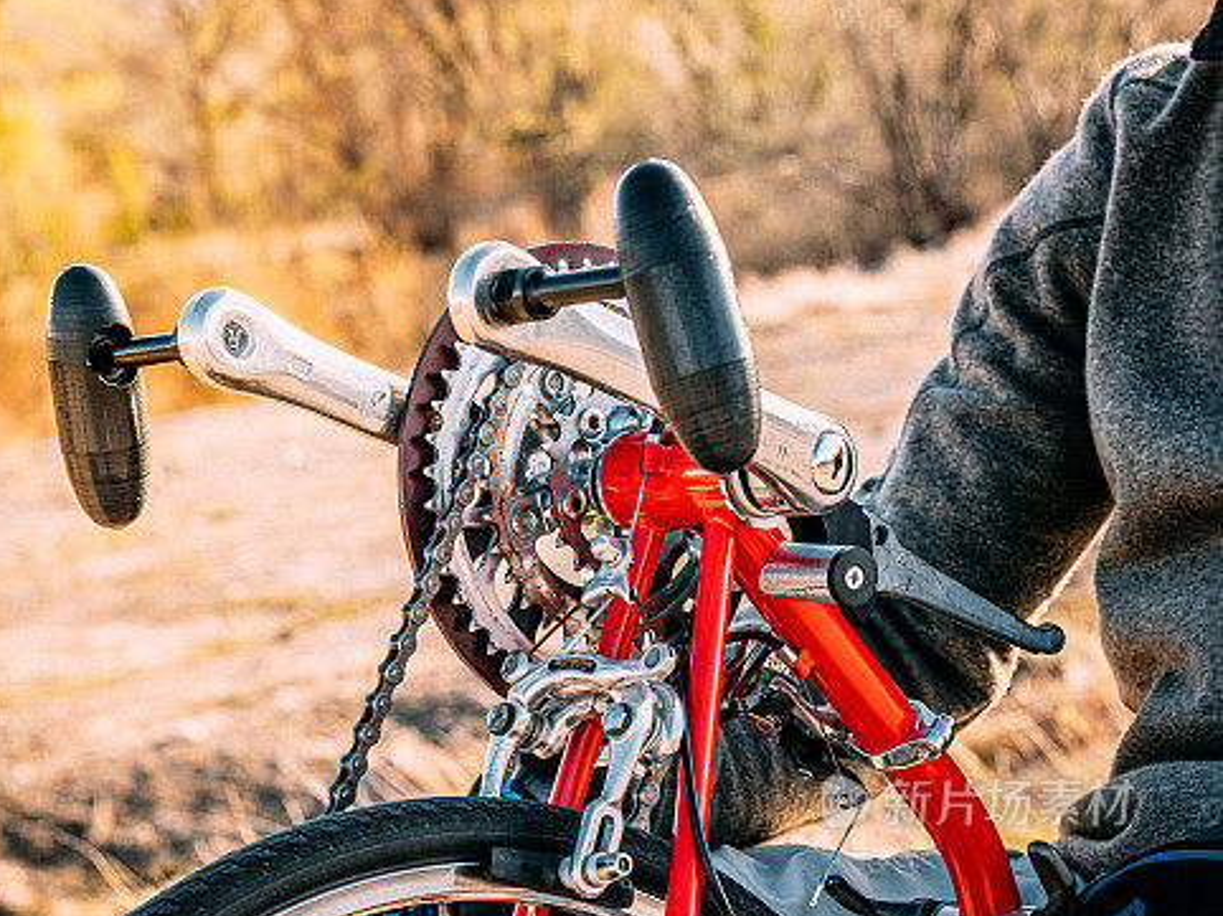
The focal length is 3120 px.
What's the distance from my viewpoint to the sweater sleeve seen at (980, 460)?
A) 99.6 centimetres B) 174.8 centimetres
B) 174.8 centimetres
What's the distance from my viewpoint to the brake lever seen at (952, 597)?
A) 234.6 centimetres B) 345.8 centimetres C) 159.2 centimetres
C) 159.2 centimetres
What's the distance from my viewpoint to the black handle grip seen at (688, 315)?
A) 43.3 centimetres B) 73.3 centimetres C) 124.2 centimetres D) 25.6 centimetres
C) 124.2 centimetres
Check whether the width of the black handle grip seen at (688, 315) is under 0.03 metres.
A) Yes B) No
B) No
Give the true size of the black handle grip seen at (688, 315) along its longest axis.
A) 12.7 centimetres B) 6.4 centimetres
A) 12.7 centimetres
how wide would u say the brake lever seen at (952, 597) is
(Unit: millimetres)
18 millimetres
